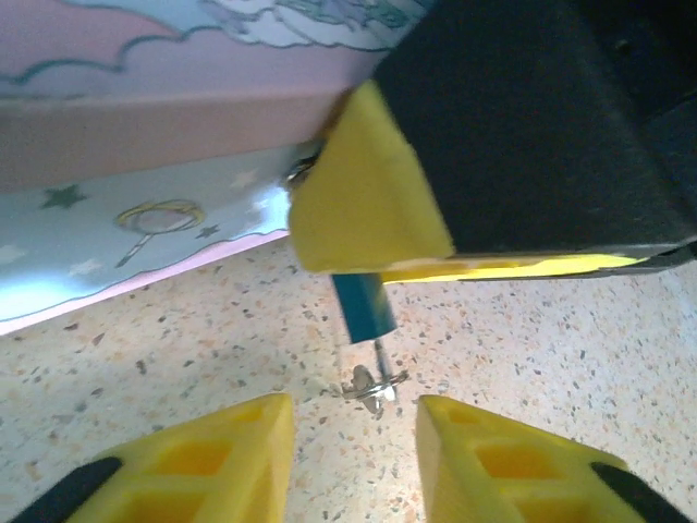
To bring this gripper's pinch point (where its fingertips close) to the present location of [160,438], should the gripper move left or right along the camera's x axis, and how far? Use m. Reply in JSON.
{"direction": "left", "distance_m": 0.033}

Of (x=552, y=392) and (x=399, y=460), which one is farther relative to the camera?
(x=552, y=392)

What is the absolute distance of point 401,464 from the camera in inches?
5.56

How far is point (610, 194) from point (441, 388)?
11.9 cm

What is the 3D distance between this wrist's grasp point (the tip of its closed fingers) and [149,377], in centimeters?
6.5

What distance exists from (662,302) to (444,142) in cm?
25.8

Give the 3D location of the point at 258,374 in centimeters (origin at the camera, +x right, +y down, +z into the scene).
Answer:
(-2.9, 3.6, 13.4)

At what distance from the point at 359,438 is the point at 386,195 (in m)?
0.098

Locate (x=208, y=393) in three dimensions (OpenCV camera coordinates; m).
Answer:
(-0.042, 0.040, 0.126)

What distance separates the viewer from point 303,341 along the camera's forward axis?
14.5 cm

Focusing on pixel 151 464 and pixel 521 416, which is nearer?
pixel 151 464

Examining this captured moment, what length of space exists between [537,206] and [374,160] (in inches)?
1.03

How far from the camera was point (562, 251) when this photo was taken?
6.1 cm

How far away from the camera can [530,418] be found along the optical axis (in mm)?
172

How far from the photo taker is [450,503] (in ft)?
0.216

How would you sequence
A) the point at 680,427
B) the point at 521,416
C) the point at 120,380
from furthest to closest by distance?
the point at 680,427
the point at 521,416
the point at 120,380

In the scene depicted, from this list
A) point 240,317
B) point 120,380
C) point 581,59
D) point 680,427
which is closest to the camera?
point 581,59

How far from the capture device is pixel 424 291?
6.96 inches

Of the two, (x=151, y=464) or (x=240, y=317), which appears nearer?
(x=151, y=464)

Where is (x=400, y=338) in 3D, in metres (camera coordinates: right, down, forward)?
(0.020, 0.030, 0.163)

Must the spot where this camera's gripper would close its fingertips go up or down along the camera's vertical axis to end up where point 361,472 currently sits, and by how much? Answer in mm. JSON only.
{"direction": "down", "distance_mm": 33}

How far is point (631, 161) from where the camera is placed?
0.179ft

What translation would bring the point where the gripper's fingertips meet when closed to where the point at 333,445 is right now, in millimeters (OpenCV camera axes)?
(-6, 24, 42)

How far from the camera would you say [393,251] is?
0.237 feet

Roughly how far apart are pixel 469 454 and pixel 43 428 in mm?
105

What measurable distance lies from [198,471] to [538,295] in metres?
0.179

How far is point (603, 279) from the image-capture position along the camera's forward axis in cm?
23.5
